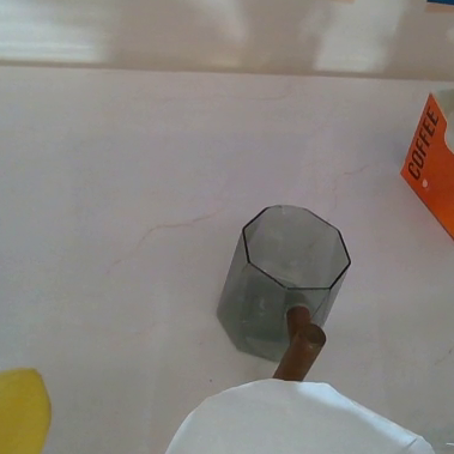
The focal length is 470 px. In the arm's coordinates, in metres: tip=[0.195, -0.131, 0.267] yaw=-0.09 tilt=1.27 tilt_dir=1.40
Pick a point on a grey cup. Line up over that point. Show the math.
Grey cup: pixel (284, 284)
Where the gripper would land: below the picture
Gap right in the picture ≈ 0.042 m
Gap up in the picture ≈ 0.158 m
Picture right, in the arm's axes = (cos(yaw), sin(yaw)) = (cos(-0.09), sin(-0.09)) = (0.996, -0.090)
Picture up, in the arm's axes = (-sin(yaw), cos(yaw)) = (0.090, 0.996)
Move = gap right * picture right + gap up * picture up = 0.042 * (0.996, -0.090) + 0.158 * (0.090, 0.996) = (0.056, 0.154) m
Goal = tip + move = (0.195, -0.131) + (0.056, 0.154) = (0.251, 0.023) m
Length of the move = sqrt(0.056^2 + 0.154^2) = 0.164 m
Lined up already (within 0.02 m)? 0.164 >= 0.02, so no
